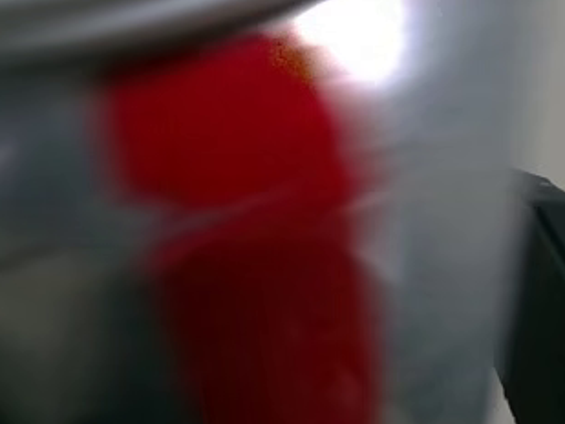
Operator: Not the pixel distance, the real one: how far is the spot at pixel (533, 41) from the spot at pixel (277, 302)?
Options: 9cm | 15cm | 5cm | 25cm
Robot: 15cm
Operator: What is the distance between the spot at pixel (264, 344) and the spot at pixel (231, 238), measured point to point? No need to be exact.
Robot: 1cm
Operator: Compute the depth of the spot at pixel (249, 415) in camera coordinates.
Options: 3cm | 5cm | 10cm | 7cm
Robot: 7cm
Operator: Find the distance between the spot at pixel (277, 302) and the camera.
Options: 7cm | 3cm | 2cm | 1cm
Robot: 7cm
Operator: Please tell me the depth of the spot at pixel (264, 344) as seen from the camera.
Options: 3cm | 4cm | 11cm | 7cm
Robot: 7cm
Operator: How far does the camera sit from the spot at pixel (540, 211)?
Options: 19cm | 5cm | 10cm
Robot: 10cm
Operator: What depth does the camera see the spot at pixel (533, 41) at?
Options: 40cm | 9cm | 19cm | 84cm
Robot: 19cm
Operator: How far apart are the spot at pixel (540, 211) and the spot at pixel (249, 415) in real space, point to point?
Options: 8cm | 5cm
Robot: 5cm
